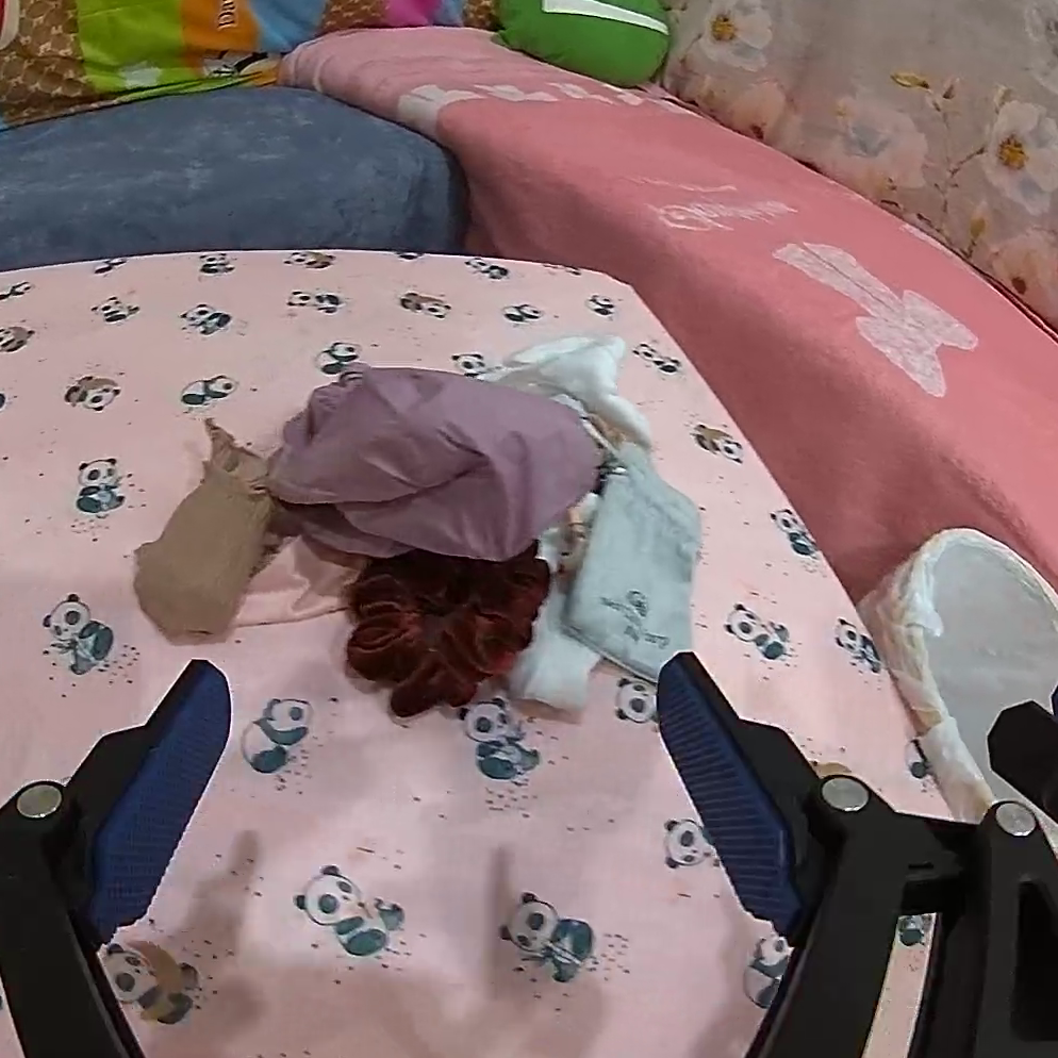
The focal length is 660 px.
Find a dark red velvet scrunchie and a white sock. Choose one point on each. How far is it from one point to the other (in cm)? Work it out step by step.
Dark red velvet scrunchie: pixel (446, 631), depth ≈ 23.4 cm
White sock: pixel (578, 370), depth ≈ 30.6 cm
Gap in the image plane ≈ 12.5 cm
Depth gap = 30.6 - 23.4 = 7.2 cm
Straight-line distance = √(gap in the image plane² + depth gap²) = √(12.5² + 7.2²) = 14.4 cm
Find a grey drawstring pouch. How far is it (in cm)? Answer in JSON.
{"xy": [637, 579], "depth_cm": 27.8}
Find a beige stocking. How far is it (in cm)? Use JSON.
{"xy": [201, 563], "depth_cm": 24.2}
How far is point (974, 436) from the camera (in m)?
0.41
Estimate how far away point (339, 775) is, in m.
0.22
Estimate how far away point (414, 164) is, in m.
0.71
